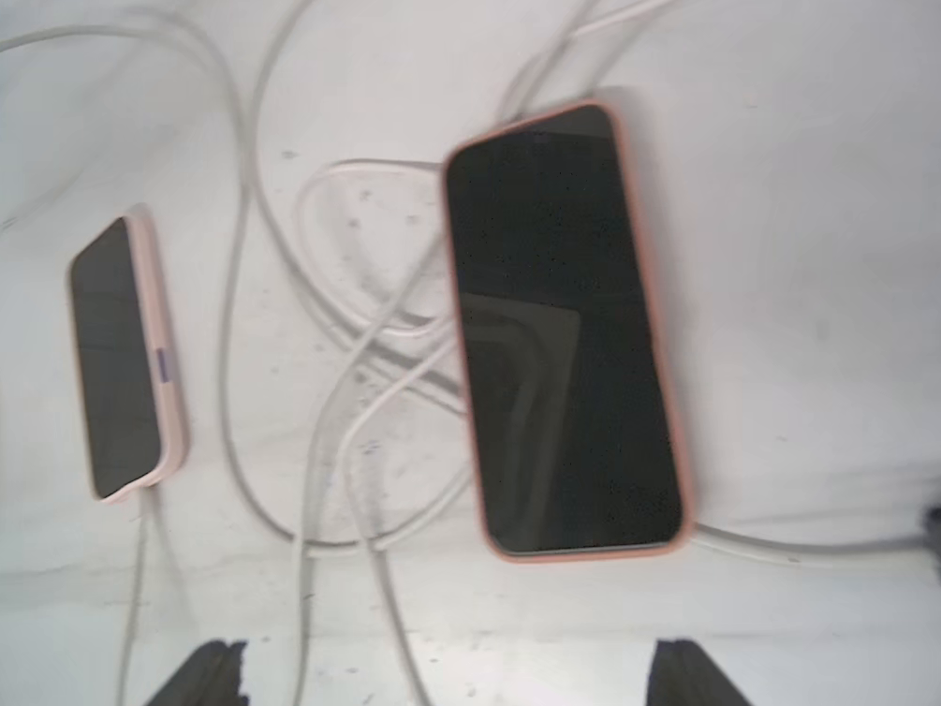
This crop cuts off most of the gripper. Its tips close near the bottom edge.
Moving forward 74 mm along where it's aimed, does the hand stay short of the pink-cased phone at <644, 246>? Answer: yep
Sideways adjustment for the pink-cased phone at <644, 246>? Answer: right: 65 mm
